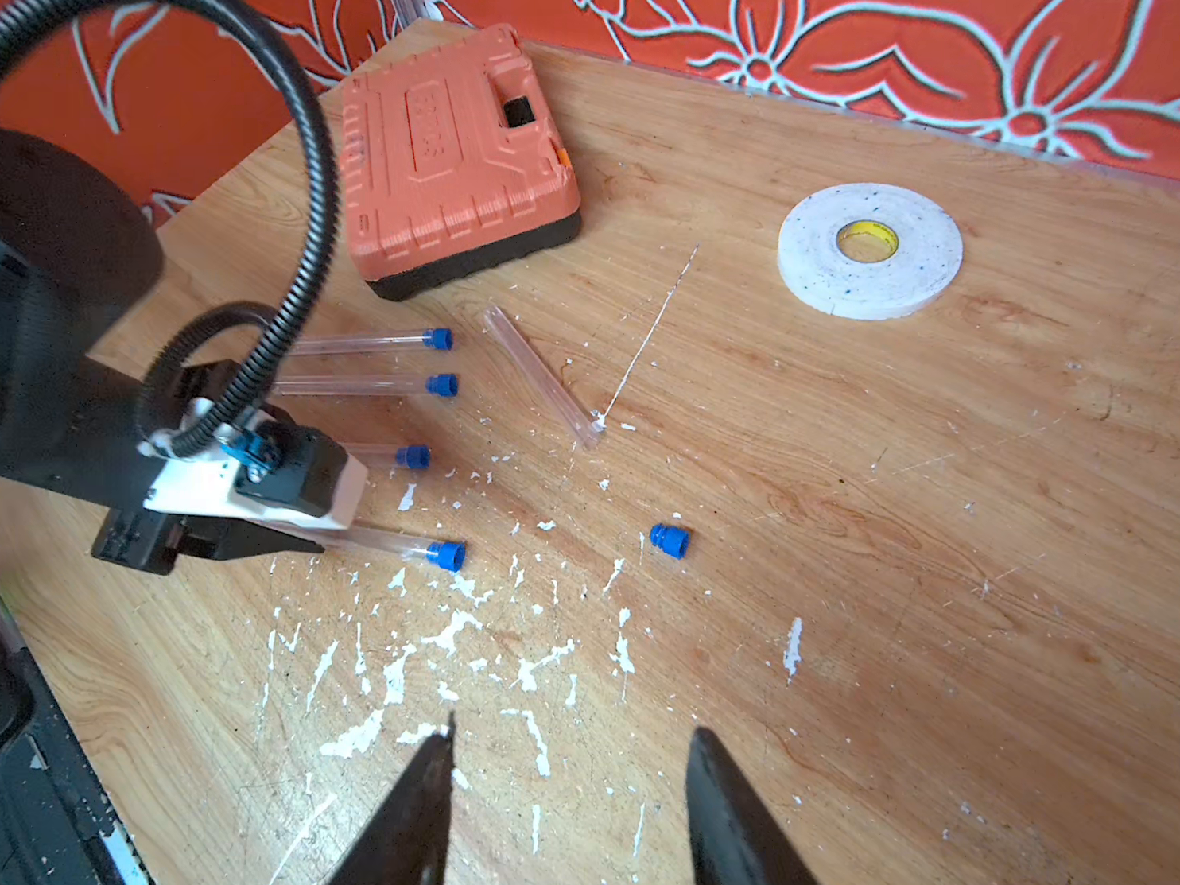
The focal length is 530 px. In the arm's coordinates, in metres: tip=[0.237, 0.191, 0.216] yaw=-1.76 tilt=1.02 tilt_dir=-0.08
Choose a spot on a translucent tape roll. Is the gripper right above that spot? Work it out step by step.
Translucent tape roll: at (876, 214)
Going straight down, the gripper lands at: (641, 792)
Gap right in the picture ≈ 0.199 m
Gap up in the picture ≈ 0.358 m
Picture right, in the arm's axes = (cos(yaw), sin(yaw)) = (cos(-1.76), sin(-1.76)) = (-0.188, -0.982)
Picture up, in the arm's axes = (-sin(yaw), cos(yaw)) = (0.982, -0.188)
Move = gap right · picture right + gap up · picture up = 0.199 · (-0.188, -0.982) + 0.358 · (0.982, -0.188) = (0.314, -0.263) m
Goal = tip + move = (0.237, 0.191) + (0.314, -0.263) = (0.551, -0.072) m
Length of the move = √(0.314² + (-0.263)²) = 0.410 m
Lined up (within 0.02 m)? 0.410 ≥ 0.02, so no
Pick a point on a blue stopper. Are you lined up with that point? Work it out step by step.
Blue stopper: at (669, 538)
Going straight down, the gripper lands at: (641, 792)
Gap right in the picture ≈ 0.024 m
Gap up in the picture ≈ 0.120 m
Picture right, in the arm's axes = (cos(yaw), sin(yaw)) = (cos(-1.76), sin(-1.76)) = (-0.188, -0.982)
Picture up, in the arm's axes = (-sin(yaw), cos(yaw)) = (0.982, -0.188)
Move = gap right · picture right + gap up · picture up = 0.024 · (-0.188, -0.982) + 0.120 · (0.982, -0.188) = (0.113, -0.046) m
Goal = tip + move = (0.237, 0.191) + (0.113, -0.046) = (0.350, 0.145) m
Length of the move = √(0.113² + (-0.046)²) = 0.122 m
Lined up (within 0.02 m)? 0.122 ≥ 0.02, so no
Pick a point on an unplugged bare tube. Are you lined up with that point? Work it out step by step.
Unplugged bare tube: at (500, 326)
Going straight down, the gripper lands at: (641, 792)
Gap right in the picture ≈ -0.095 m
Gap up in the picture ≈ 0.298 m
Picture right, in the arm's axes = (cos(yaw), sin(yaw)) = (cos(-1.76), sin(-1.76)) = (-0.188, -0.982)
Picture up, in the arm's axes = (-sin(yaw), cos(yaw)) = (0.982, -0.188)
Move = gap right · picture right + gap up · picture up = -0.095 · (-0.188, -0.982) + 0.298 · (0.982, -0.188) = (0.310, 0.037) m
Goal = tip + move = (0.237, 0.191) + (0.310, 0.037) = (0.547, 0.228) m
Length of the move = √(0.310² + 0.037²) = 0.312 m
Lined up (within 0.02 m)? 0.312 ≥ 0.02, so no
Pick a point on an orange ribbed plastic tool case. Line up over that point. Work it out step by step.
Orange ribbed plastic tool case: at (457, 177)
Going straight down, the gripper lands at: (641, 792)
Gap right in the picture ≈ -0.124 m
Gap up in the picture ≈ 0.405 m
Picture right, in the arm's axes = (cos(yaw), sin(yaw)) = (cos(-1.76), sin(-1.76)) = (-0.188, -0.982)
Picture up, in the arm's axes = (-sin(yaw), cos(yaw)) = (0.982, -0.188)
Move = gap right · picture right + gap up · picture up = -0.124 · (-0.188, -0.982) + 0.405 · (0.982, -0.188) = (0.421, 0.046) m
Goal = tip + move = (0.237, 0.191) + (0.421, 0.046) = (0.658, 0.237) m
Length of the move = √(0.421² + 0.046²) = 0.424 m
Lined up before moving (within 0.02 m)? 0.424 ≥ 0.02, so no
